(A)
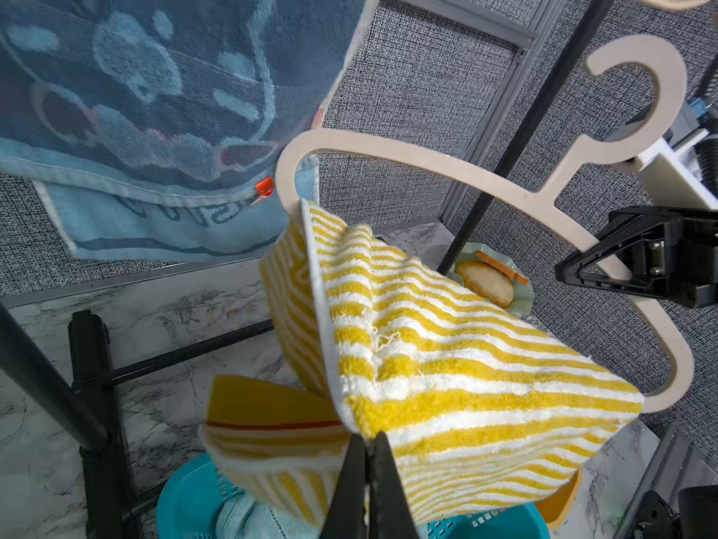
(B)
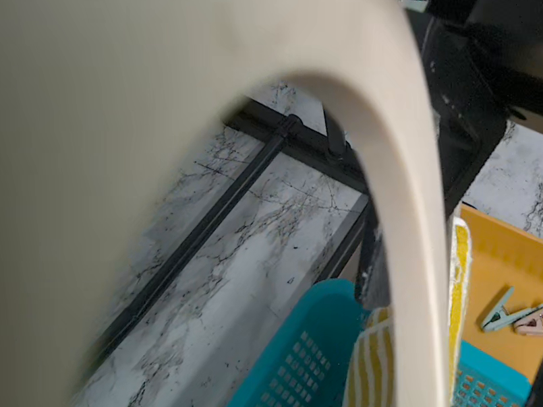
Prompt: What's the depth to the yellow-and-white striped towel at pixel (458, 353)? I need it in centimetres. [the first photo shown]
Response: The camera is 14.5 cm from the yellow-and-white striped towel at pixel (458, 353).

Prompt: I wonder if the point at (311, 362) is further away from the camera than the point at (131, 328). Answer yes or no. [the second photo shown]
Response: No.

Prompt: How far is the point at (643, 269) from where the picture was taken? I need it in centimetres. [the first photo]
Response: I'd estimate 24.1 cm.

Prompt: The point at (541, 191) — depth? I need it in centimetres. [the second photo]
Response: 51.0 cm.

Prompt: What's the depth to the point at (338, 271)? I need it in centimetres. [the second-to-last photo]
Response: The point at (338, 271) sits about 15.7 cm away.

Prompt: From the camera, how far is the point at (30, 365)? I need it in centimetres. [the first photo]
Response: About 22.0 cm.

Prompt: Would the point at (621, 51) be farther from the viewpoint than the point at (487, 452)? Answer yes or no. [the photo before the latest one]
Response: Yes.

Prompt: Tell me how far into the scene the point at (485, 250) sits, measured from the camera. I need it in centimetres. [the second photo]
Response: Depth: 47.5 cm.

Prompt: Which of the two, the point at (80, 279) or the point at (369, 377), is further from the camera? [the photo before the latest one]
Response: Looks like the point at (80, 279).

